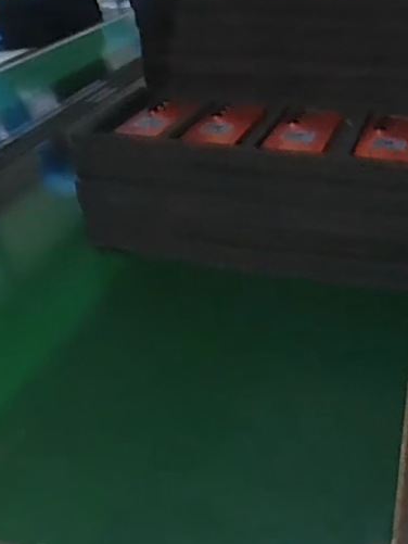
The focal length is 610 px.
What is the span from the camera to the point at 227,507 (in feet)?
1.686

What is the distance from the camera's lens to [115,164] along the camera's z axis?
2.659ft

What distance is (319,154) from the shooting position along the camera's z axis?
72.5cm

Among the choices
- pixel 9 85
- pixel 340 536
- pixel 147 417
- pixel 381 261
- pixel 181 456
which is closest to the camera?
pixel 340 536

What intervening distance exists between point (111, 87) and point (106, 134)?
0.884 metres

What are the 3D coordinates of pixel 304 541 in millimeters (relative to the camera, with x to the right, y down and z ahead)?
(78, 210, 482)

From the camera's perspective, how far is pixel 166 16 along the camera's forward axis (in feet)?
2.887

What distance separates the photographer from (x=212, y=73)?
0.920m

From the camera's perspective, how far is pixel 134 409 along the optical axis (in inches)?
26.42

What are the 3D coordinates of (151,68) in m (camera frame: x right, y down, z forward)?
(-0.081, -0.313, 0.929)

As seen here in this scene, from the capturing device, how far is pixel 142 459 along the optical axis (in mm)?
572

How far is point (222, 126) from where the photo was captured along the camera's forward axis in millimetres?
839

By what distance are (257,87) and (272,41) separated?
71 mm

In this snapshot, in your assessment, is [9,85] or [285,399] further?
[9,85]

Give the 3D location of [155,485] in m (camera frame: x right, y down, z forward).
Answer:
(-0.042, 0.187, 0.536)

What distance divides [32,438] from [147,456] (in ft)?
0.373

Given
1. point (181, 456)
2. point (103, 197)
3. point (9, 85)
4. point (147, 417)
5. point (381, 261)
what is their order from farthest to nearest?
1. point (9, 85)
2. point (103, 197)
3. point (381, 261)
4. point (147, 417)
5. point (181, 456)

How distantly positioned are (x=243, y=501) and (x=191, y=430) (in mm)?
129

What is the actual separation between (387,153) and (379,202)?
0.216ft

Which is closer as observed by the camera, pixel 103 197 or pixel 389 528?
pixel 389 528

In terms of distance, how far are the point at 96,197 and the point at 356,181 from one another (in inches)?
13.73

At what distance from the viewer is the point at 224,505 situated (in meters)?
0.516

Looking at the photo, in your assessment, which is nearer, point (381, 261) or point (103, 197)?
point (381, 261)
